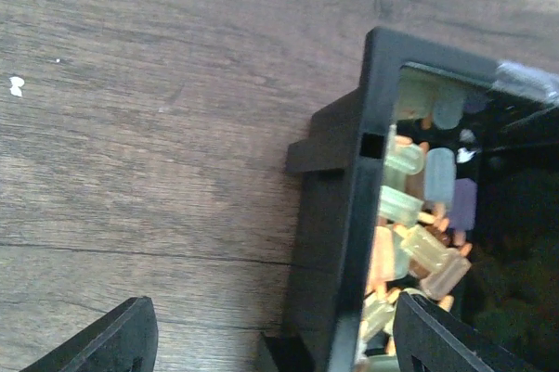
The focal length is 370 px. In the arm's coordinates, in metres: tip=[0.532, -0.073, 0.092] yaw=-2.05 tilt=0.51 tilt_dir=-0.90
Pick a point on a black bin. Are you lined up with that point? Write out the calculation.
Black bin: pixel (510, 133)
Where the gripper would land: (237, 262)
Gap right in the image ≈ 0.116 m
Gap up in the image ≈ 0.058 m
Image right, in the arm's axes = (cos(yaw), sin(yaw)) = (cos(-2.05), sin(-2.05)) = (-0.461, -0.887)
Image up, in the arm's axes = (-sin(yaw), cos(yaw)) = (0.887, -0.461)
Move = gap right · image right + gap up · image up = 0.116 · (-0.461, -0.887) + 0.058 · (0.887, -0.461) = (-0.002, -0.130) m
Goal = tip + move = (0.532, -0.073) + (-0.002, -0.130) = (0.530, -0.203) m
Length of the move = √((-0.002)² + (-0.130)²) = 0.130 m
Lined up (within 0.02 m)? 0.130 ≥ 0.02, so no
